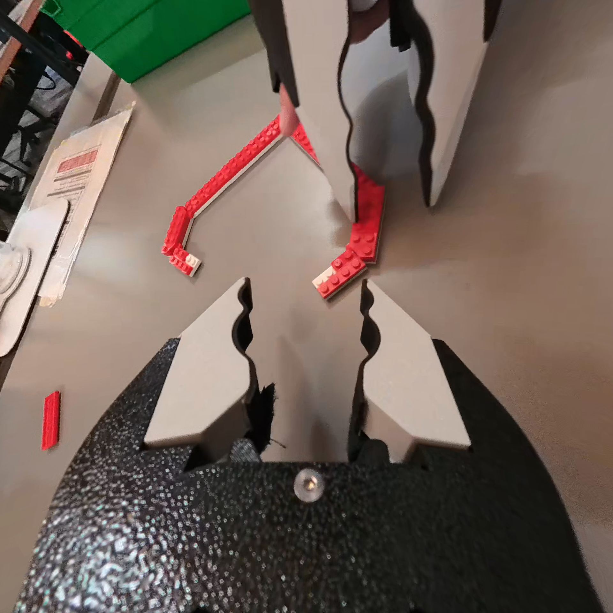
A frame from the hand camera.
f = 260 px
Tell me how far into the scene the spot at pixel (275,345) sits, measured from the camera. Tell me briefly.
Answer: Approximately 0.170 m.
Estimate how far the spot at pixel (275,345) lies from the spot at pixel (314,79) in the physical scene. Tell me briefly.
Answer: It comes to 0.140 m.
From the camera, how far is the spot at pixel (436,83)? Tell me briefly.
Answer: About 0.112 m from the camera.
Is the spot at pixel (314,79) more remote from the camera than the spot at pixel (288,177)? Write 1 for yes and 0 for no.
Answer: 0
